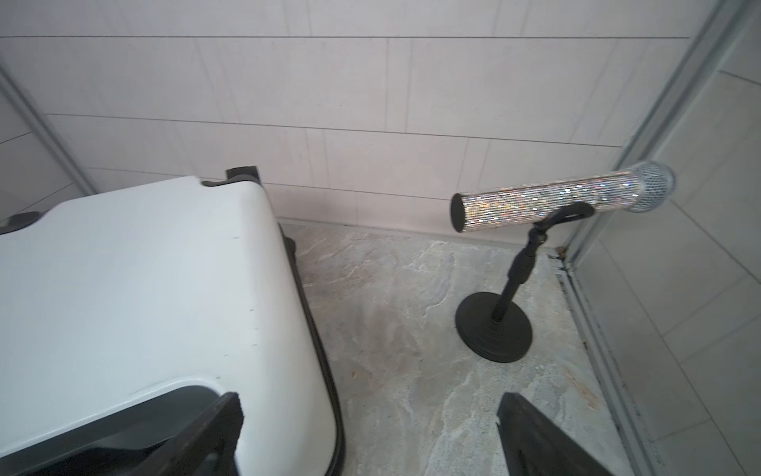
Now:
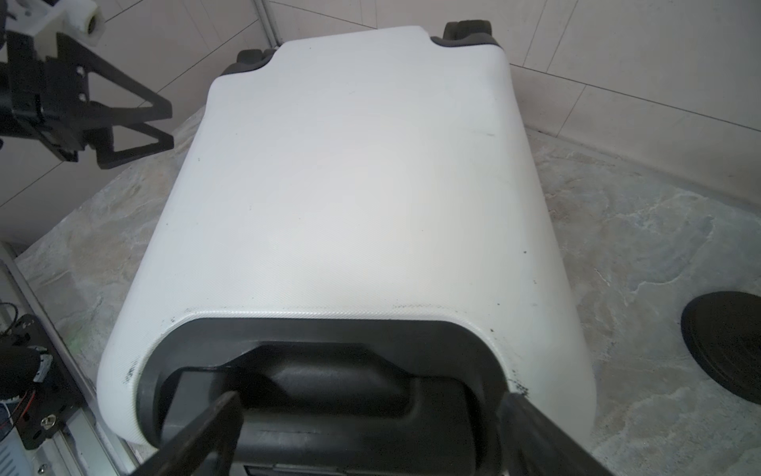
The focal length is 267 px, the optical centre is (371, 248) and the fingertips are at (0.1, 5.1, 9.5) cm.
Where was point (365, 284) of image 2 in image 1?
[105, 386]
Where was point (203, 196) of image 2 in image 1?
out of view
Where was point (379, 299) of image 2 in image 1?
[116, 394]
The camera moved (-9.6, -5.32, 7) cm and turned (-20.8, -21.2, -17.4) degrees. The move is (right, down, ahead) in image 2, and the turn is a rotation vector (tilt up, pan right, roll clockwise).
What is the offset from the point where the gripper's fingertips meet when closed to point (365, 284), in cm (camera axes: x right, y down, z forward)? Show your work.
Match in image 1: (105, 386)
Lens distortion: small
Corrected for the turn = (105, 386) rotated by (20.8, 21.2, 17.4) degrees = (254, 214)
Disparity in x = 254 - 365 = -111 px
Pixels from centre = 254 - 371 = -117 px
Depth = (focal length * move right - pixels from centre * move ahead) / disparity = (267 * (-9.6) - (-117) * 7) / (-111) = (-2563.2 - (-819)) / (-111) = -1744.2 / (-111) = 15.7 cm
Right of the camera = (x - centre x) * depth / focal length = (365 - 371) * 15.7 / 267 = -0.4 cm
Down from the camera = (y - centre y) * depth / focal length = (284 - 248) * 15.7 / 267 = 2.1 cm
Offset = (right, down, depth) - fingertips = (-0.4, 2.1, 15.7) - (0.1, 5.1, 9.5) = (-0.5, -3.0, 6.2) cm
Would closing now pinch that exact spot? no
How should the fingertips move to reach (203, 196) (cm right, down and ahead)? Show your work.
Match in image 1: out of view, so can't triangulate
Depth ~ 20.2 cm
Right of the camera ~ -12.7 cm
Down from the camera ~ -3.7 cm
Offset = (right, down, depth) - fingertips = (-12.7, -3.7, 20.2) - (0.1, 5.1, 9.5) = (-12.8, -8.8, 10.7) cm
Would closing now pinch that exact spot? no
